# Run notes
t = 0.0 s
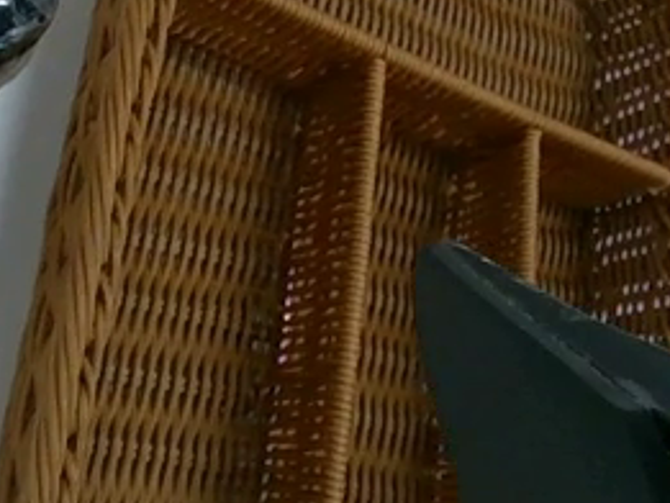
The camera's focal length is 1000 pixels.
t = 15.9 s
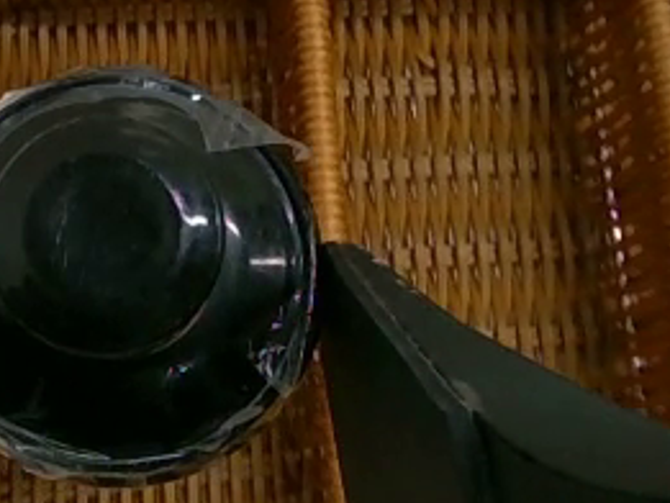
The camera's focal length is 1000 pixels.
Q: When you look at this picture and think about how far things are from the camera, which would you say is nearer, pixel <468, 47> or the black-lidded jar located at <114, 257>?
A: The black-lidded jar located at <114, 257>
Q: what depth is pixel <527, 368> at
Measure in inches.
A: 4.0 inches
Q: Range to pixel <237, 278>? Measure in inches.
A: 5.0 inches
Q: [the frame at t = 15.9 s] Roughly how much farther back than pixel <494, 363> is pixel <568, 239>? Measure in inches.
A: 7.4 inches
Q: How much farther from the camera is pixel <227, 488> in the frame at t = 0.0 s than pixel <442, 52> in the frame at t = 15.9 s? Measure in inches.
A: 3.3 inches
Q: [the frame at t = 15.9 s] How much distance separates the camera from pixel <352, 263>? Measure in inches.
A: 5.3 inches
